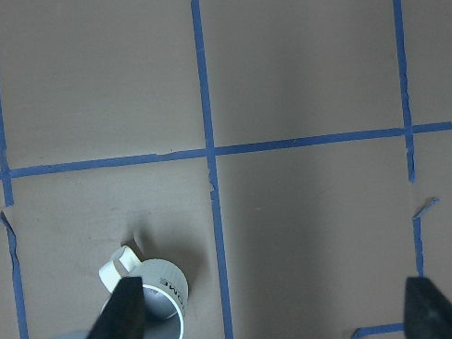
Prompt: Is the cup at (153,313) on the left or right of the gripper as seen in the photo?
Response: left

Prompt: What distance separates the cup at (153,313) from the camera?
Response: 19.4 in

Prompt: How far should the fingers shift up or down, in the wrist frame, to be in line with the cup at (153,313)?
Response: down by 7.3 in

